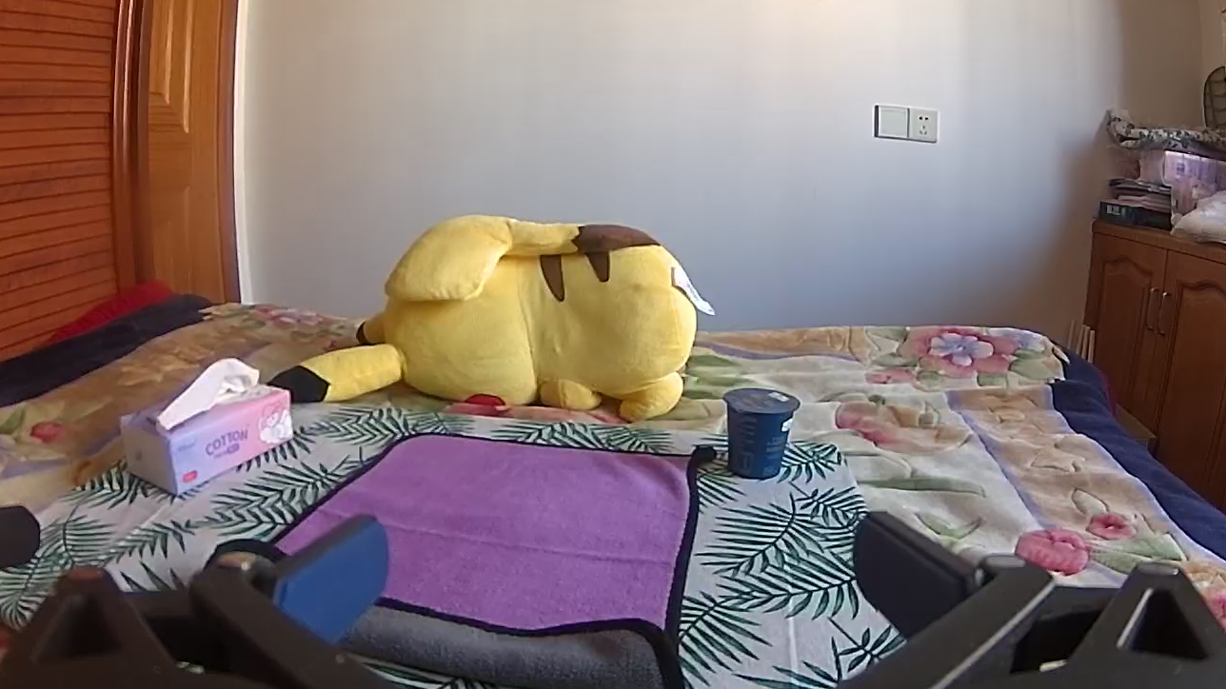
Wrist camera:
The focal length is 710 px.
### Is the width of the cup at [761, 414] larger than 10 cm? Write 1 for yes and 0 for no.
0

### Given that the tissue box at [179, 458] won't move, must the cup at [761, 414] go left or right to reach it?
left

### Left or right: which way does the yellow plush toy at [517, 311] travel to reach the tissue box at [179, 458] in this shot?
left

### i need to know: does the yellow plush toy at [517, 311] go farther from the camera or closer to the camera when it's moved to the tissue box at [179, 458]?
closer

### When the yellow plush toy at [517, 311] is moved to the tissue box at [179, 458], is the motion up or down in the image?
down

